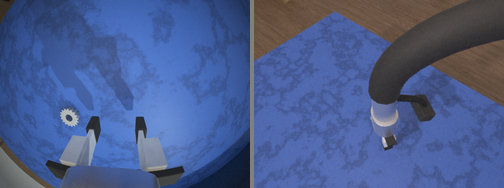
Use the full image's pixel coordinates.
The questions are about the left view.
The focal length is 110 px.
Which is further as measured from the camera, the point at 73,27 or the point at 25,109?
the point at 25,109

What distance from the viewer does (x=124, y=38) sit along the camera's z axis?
11.1 cm

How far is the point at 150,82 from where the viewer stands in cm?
12.9

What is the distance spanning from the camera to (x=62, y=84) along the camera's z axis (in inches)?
5.09

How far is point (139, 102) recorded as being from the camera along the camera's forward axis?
5.46 inches

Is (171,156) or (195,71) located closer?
(195,71)

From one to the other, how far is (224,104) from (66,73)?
272 millimetres

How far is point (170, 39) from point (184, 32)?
25 millimetres

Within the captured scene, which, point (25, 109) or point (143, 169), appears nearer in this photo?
point (143, 169)

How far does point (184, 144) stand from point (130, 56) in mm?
187

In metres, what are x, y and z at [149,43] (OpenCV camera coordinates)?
(0.028, -0.059, 0.113)

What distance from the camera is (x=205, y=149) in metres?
0.19

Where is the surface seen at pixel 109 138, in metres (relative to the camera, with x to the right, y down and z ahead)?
(-0.025, 0.071, 0.161)

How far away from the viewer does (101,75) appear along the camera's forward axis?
4.97 inches

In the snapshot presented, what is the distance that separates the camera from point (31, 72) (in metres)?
0.12

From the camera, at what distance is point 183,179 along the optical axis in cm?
24.4

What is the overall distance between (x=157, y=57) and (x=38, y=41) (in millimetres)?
167
